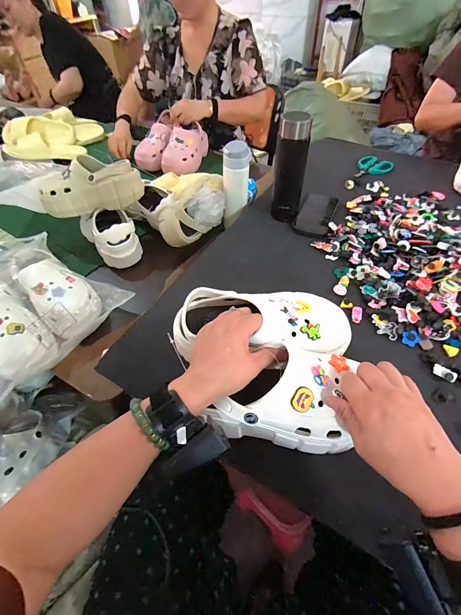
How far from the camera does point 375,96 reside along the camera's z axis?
6.690 feet

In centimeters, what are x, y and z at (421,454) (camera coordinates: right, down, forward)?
(16.6, 12.8, 25.5)

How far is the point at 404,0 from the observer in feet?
5.746

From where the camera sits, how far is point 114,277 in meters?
0.745

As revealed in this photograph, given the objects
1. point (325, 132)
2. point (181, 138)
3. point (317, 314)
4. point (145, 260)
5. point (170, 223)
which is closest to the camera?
point (317, 314)

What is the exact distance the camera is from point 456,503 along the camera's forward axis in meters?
0.232

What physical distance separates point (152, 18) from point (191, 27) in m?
0.717

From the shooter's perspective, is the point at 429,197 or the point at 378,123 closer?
the point at 429,197

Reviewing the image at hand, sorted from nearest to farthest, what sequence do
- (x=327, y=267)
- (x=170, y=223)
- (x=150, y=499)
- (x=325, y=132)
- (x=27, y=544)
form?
(x=27, y=544) < (x=150, y=499) < (x=327, y=267) < (x=170, y=223) < (x=325, y=132)

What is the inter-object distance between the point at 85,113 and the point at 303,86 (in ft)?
4.974

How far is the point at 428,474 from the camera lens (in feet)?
0.811

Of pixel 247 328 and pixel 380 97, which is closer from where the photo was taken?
pixel 247 328

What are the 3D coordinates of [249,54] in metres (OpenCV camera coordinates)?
(0.066, -0.901, 1.044)

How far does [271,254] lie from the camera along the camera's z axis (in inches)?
23.86

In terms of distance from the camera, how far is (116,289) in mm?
633

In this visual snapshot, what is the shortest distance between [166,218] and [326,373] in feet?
1.780

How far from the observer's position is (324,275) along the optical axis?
0.576 meters

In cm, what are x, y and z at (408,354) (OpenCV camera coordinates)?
(27.6, 7.3, 45.5)

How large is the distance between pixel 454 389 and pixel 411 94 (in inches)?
91.69

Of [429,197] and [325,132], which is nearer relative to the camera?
[429,197]

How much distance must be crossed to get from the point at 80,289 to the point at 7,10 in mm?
1617

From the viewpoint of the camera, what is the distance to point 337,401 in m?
0.319

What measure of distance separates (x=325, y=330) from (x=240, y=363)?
13.8 centimetres
